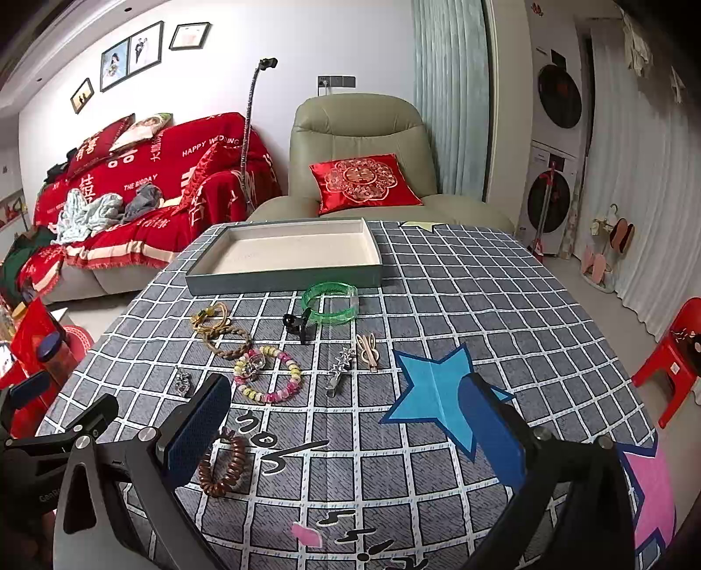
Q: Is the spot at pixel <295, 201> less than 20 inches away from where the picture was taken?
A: no
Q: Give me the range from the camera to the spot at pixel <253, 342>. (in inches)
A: Looks like 11.4 inches.
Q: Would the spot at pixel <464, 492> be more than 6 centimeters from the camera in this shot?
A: yes
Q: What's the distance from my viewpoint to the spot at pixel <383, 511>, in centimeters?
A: The depth is 14.5 centimeters.
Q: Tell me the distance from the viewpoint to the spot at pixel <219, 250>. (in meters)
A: Roughly 0.473 meters.
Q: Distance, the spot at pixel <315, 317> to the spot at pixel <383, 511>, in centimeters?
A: The distance is about 21.8 centimeters.
